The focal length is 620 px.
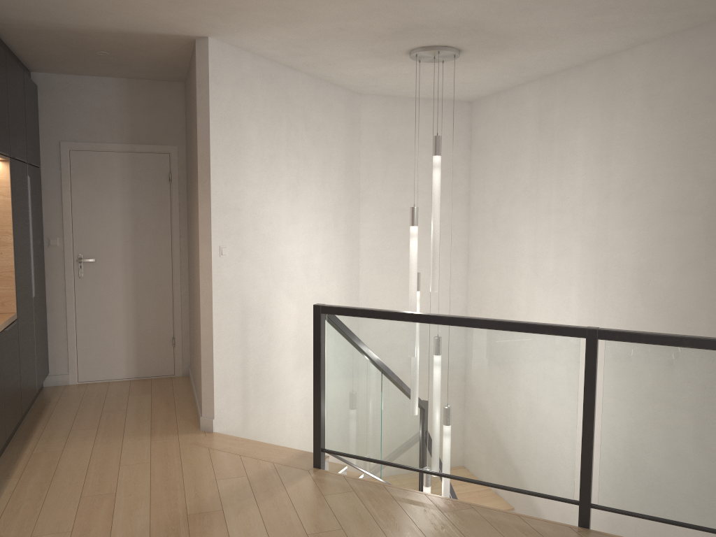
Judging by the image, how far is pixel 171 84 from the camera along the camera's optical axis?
5.56 meters

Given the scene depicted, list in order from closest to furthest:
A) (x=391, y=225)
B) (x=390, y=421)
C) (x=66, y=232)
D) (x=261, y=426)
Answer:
(x=390, y=421)
(x=261, y=426)
(x=66, y=232)
(x=391, y=225)

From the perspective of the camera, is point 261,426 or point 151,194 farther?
point 151,194

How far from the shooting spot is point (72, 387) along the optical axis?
5443mm

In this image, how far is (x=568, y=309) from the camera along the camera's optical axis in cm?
506

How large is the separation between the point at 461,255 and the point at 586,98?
2286 mm

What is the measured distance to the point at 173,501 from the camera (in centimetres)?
332

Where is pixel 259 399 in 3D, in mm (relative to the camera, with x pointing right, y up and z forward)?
(-765, -1021, 4830)

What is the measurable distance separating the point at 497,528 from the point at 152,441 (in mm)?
2359

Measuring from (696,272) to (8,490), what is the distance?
4237 millimetres

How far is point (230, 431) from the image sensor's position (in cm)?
452

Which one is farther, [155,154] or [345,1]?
[155,154]

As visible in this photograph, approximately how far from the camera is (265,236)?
4793 mm

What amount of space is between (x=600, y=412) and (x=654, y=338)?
2.06 meters

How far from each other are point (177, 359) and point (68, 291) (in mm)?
1124

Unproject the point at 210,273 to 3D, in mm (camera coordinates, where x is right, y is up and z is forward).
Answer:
(-1011, -31, 4261)

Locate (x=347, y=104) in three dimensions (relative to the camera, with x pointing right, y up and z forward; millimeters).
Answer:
(-103, 1554, 5875)

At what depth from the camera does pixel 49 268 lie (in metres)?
5.39

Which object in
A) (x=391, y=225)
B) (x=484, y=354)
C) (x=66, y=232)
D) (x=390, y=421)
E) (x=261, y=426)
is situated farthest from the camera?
(x=391, y=225)

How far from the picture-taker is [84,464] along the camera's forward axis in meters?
3.80

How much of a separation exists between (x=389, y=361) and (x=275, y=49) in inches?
94.6

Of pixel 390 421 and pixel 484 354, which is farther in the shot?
pixel 390 421

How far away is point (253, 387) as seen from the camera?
475 centimetres
